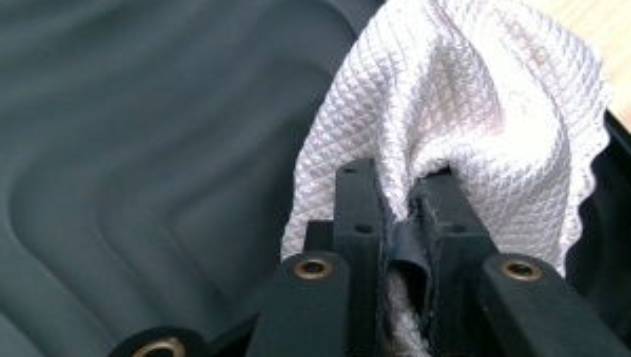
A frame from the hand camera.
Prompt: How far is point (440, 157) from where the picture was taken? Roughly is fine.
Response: 10 cm

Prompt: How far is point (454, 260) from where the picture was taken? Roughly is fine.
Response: 7 cm

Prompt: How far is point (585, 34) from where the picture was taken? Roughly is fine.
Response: 37 cm

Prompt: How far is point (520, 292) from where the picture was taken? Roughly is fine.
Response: 6 cm

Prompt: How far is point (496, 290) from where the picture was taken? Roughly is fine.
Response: 6 cm

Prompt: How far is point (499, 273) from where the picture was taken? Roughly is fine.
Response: 7 cm

